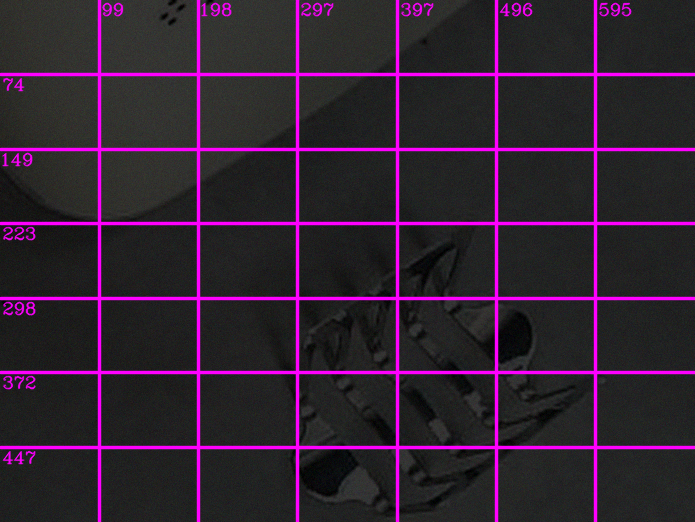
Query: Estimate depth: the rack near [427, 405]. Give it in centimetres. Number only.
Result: 45.9
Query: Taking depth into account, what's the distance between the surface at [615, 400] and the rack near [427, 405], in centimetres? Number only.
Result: 7.6
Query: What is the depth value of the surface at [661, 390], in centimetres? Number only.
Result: 47.5
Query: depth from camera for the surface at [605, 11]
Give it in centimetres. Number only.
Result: 54.3
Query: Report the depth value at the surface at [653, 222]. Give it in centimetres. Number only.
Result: 50.4
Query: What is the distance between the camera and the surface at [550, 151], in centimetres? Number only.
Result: 51.1
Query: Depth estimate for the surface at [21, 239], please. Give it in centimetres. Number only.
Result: 46.3
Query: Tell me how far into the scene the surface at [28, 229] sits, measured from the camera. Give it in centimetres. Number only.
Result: 46.5
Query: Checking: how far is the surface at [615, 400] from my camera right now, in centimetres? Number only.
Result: 47.0
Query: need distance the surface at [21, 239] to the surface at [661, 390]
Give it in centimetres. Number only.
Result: 26.8
